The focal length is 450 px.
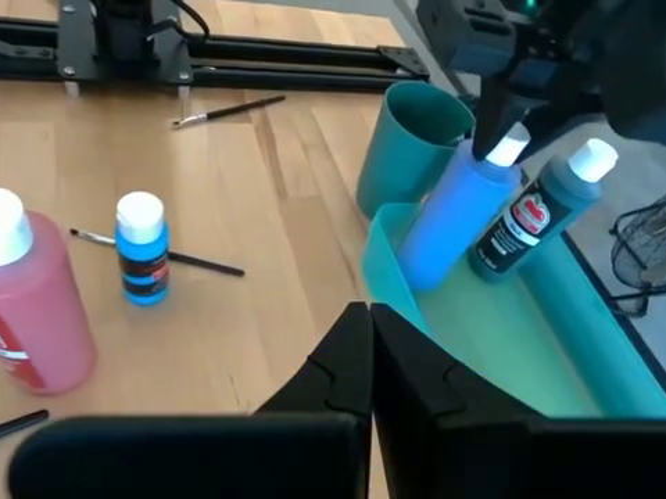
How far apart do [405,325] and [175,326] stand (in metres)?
0.287

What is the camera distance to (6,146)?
38.8 centimetres

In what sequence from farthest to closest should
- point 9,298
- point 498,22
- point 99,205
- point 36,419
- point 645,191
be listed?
point 645,191 → point 99,205 → point 36,419 → point 498,22 → point 9,298

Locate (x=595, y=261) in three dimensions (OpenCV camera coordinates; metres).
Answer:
(1.058, 0.047, 1.811)

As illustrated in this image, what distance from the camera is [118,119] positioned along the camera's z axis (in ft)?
1.450

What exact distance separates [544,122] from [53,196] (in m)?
0.384

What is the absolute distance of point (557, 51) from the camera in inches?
9.23

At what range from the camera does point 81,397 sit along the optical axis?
11.64 inches

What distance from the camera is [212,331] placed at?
347 mm

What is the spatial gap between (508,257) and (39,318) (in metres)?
0.370

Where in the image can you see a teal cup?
(416, 136)

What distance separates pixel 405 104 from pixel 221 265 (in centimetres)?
21.7

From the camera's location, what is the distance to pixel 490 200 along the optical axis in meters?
0.313

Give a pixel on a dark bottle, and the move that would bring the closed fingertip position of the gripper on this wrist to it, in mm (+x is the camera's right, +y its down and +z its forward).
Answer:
[529, 215], offset (159, -47, 277)

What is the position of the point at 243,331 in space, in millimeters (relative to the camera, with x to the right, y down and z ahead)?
(-70, 65, 354)

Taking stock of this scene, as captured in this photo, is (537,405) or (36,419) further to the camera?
(537,405)

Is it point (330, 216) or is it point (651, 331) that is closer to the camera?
point (330, 216)

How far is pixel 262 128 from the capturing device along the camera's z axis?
0.493 metres

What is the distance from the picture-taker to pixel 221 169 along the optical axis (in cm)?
44.2
